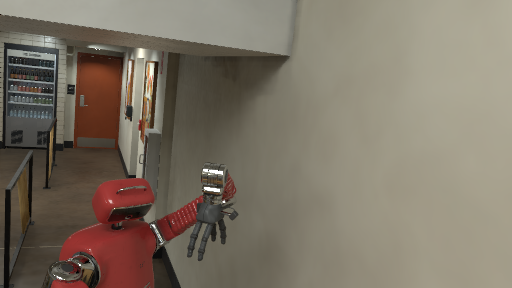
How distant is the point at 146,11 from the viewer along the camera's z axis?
165.7 centimetres

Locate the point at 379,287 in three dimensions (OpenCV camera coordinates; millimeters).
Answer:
(387, 450, 1288)

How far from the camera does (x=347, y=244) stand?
1452mm

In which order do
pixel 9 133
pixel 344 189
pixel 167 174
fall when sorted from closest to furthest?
pixel 344 189
pixel 167 174
pixel 9 133

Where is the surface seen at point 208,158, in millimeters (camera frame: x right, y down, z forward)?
(-360, 110, 3117)

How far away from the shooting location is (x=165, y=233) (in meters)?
1.649

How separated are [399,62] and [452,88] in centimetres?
22.5

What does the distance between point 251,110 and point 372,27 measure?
3.535 ft

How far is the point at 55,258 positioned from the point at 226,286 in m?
2.605

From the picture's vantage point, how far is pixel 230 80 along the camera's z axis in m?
2.721

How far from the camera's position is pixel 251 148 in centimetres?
232.6

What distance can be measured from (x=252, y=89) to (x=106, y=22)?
3.108 ft

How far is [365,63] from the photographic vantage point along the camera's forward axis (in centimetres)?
140.4

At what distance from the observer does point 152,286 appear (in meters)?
1.608

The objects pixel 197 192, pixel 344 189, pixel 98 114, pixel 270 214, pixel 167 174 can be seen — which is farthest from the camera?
pixel 98 114

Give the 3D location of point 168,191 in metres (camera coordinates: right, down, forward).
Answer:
(-0.958, 0.520, 4.501)

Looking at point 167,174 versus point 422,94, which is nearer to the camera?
point 422,94

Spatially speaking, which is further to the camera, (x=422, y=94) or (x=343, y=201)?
(x=343, y=201)

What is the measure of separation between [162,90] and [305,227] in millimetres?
3118

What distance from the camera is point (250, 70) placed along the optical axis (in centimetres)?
239.5

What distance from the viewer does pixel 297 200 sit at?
5.915ft

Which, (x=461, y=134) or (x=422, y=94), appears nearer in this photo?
(x=461, y=134)

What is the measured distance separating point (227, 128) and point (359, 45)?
4.682 ft
